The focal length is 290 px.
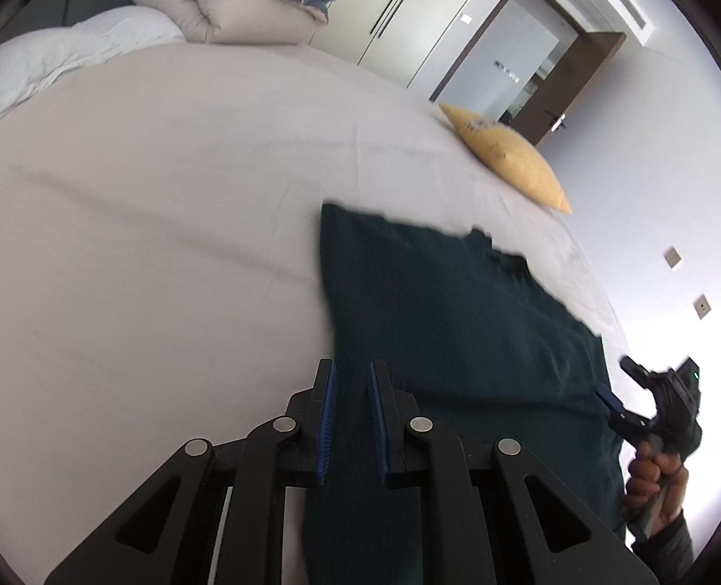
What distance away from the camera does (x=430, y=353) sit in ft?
0.649

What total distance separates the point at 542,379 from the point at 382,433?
25.2 cm

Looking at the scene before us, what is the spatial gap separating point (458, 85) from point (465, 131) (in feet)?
9.832

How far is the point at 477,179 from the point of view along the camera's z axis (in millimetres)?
606

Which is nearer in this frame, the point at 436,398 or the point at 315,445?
the point at 315,445

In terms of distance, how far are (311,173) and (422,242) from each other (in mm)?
142

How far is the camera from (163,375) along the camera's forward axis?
0.127 m

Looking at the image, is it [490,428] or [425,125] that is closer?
[490,428]

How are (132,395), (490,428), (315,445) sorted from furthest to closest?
1. (490,428)
2. (132,395)
3. (315,445)

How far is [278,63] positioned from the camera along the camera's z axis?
560 mm

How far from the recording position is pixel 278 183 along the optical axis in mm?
264

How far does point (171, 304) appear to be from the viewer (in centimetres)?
15.1

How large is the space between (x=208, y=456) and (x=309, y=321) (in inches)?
5.26

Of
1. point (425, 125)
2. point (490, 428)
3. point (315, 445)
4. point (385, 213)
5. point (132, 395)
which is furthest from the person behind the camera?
point (425, 125)

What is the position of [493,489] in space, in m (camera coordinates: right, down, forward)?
(0.036, 0.052, 0.058)

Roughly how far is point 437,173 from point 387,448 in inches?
20.06

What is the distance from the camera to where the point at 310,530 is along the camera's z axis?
0.111 metres

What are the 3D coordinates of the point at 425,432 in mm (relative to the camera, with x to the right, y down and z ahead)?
(18, 39, 73)

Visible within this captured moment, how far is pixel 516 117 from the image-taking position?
2.212m

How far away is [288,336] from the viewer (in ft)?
0.585

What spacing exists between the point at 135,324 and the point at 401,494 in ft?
0.608

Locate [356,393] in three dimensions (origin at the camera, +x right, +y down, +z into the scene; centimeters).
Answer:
(-0.2, 5.9, 16.5)
